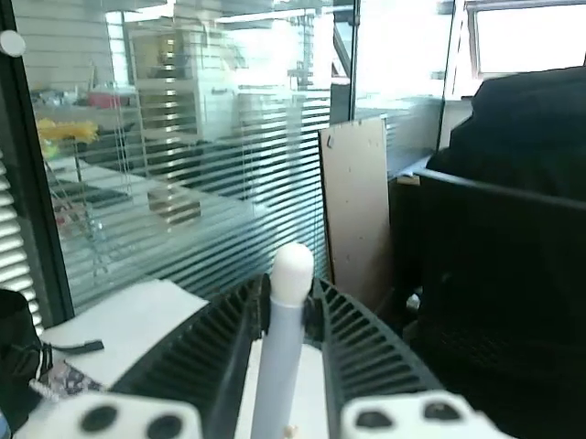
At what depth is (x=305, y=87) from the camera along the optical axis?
111.2 cm

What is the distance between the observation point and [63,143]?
661mm

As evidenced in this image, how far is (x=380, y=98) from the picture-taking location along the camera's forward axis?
1.38 m

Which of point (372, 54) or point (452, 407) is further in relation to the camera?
point (372, 54)

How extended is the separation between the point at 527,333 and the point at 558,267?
0.15 metres

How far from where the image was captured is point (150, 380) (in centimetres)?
8.4

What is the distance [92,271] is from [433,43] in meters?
1.49

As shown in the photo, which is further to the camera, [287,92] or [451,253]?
[287,92]

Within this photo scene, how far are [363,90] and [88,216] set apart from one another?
88.6 centimetres

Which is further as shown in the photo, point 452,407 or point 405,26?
point 405,26

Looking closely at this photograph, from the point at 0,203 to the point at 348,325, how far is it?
0.68 metres

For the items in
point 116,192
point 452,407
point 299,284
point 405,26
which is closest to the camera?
point 452,407

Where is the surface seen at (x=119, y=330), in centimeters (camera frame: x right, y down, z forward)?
(-28.7, 17.4, 64.9)

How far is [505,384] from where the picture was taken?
784 millimetres

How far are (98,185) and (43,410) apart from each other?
369 mm

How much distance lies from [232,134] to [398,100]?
30.77 inches

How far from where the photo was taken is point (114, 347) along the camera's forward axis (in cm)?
61.3

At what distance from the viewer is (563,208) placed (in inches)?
24.51

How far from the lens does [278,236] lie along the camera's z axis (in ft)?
3.76

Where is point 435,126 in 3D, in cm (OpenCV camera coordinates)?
(58.5, -41.1, 182.3)

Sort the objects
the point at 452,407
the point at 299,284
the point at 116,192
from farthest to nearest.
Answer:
the point at 116,192
the point at 299,284
the point at 452,407

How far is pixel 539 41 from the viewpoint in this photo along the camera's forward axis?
1721mm

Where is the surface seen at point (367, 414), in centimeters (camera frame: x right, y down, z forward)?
(1.2, 3.5, 7.4)
